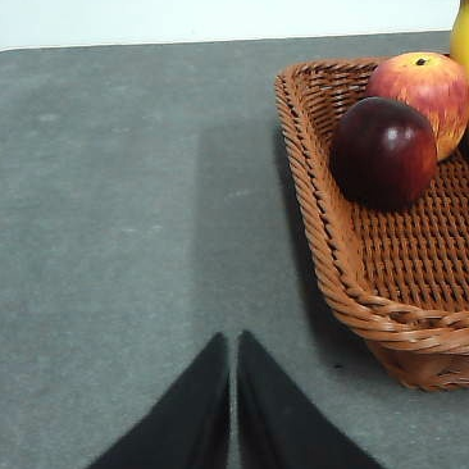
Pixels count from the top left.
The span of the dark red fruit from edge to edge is 6.1 cm.
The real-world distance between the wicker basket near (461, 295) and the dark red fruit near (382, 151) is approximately 9.0 cm.
